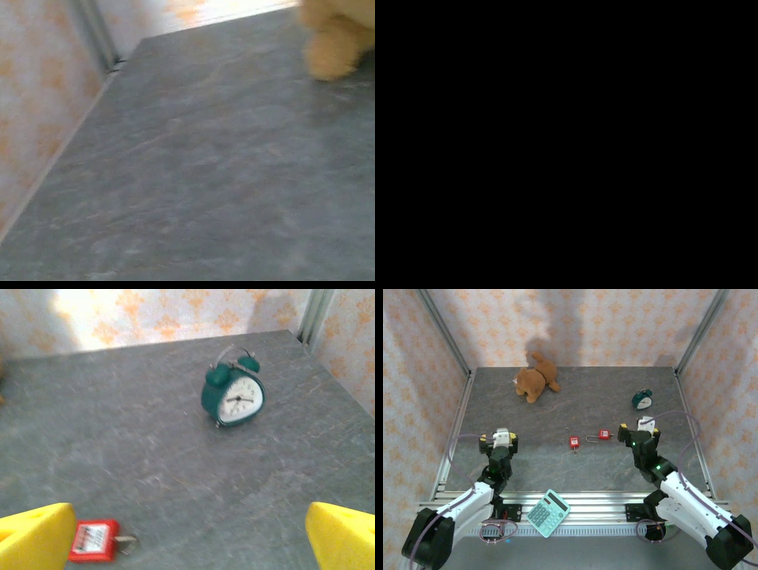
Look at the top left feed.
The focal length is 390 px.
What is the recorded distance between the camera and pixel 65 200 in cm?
33.8

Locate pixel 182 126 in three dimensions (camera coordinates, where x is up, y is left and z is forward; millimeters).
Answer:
(13, 5, 378)

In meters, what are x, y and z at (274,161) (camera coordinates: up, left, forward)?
(-0.017, -0.067, 0.301)

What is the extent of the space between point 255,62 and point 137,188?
0.681 ft

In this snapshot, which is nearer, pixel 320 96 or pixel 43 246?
pixel 43 246

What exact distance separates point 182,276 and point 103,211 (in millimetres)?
102

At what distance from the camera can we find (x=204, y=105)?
39.7 centimetres

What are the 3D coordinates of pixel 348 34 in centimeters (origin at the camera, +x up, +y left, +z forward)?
(8.9, -13.6, 33.9)

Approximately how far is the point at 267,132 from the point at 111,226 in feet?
0.50

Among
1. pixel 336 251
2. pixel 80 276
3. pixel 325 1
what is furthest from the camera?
pixel 325 1

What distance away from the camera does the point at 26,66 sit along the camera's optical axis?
18.64 inches

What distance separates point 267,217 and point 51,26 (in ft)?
1.36

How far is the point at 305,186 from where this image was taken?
0.891 ft

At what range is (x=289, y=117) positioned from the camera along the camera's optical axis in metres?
0.34

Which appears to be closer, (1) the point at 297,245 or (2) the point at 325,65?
(1) the point at 297,245

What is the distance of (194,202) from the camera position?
291 millimetres

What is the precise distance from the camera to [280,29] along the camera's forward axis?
48.6 cm

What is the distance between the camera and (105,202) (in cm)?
32.0

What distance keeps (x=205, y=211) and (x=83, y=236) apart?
9.9cm

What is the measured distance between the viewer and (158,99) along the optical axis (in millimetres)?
438

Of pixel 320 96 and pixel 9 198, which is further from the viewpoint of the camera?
pixel 9 198

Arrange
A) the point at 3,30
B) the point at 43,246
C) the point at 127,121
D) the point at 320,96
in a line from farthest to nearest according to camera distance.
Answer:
the point at 3,30 → the point at 127,121 → the point at 320,96 → the point at 43,246

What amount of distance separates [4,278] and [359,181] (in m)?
0.27
